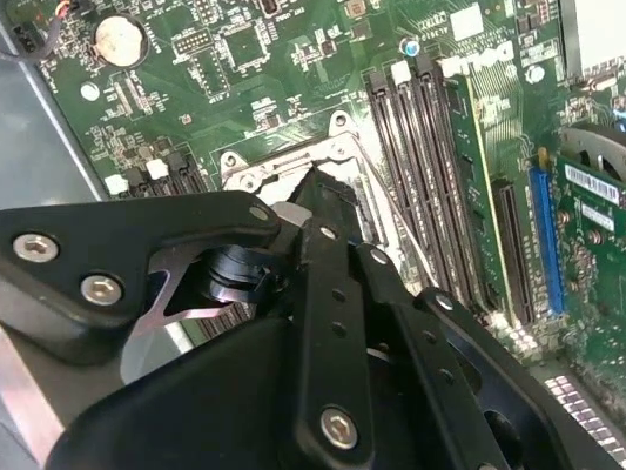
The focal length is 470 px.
pixel (282,92) observed depth - 0.214m
pixel (59,142) depth - 0.204m
pixel (441,201) depth - 0.244m
distance camera to pixel (459,234) - 0.253m
real distance pixel (590,212) to pixel (441,201) - 0.067m
farther target (pixel (105,279), pixel (414,72)) - pixel (414,72)
